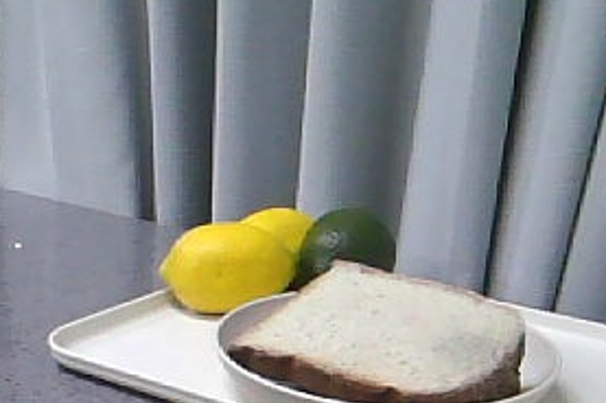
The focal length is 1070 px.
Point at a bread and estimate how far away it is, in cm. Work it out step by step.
Pixel: (370, 336)
Edge pixels: (271, 313), (516, 371)
Apparent size = sqrt((516 - 271)^2 + (371 - 313)^2) = 252 px
Real size ≈ 14.0 cm
Distance = focal length * real size / apparent size = 1070 * 14.0 / 252 = 59.4 cm
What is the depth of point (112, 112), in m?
1.01
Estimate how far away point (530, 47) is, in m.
0.77
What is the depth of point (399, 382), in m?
0.54
